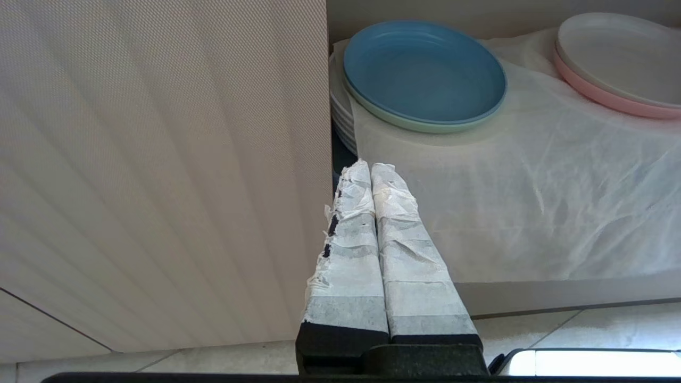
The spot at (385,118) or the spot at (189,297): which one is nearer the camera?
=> The spot at (385,118).
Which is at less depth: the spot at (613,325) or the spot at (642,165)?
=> The spot at (642,165).
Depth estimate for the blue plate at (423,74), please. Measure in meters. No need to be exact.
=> Approximately 0.43 m.
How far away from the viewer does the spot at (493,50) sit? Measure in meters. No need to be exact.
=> Approximately 0.49 m.
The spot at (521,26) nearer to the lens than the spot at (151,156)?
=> Nope.
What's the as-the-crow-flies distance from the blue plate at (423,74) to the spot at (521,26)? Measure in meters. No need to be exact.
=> Approximately 0.28 m.
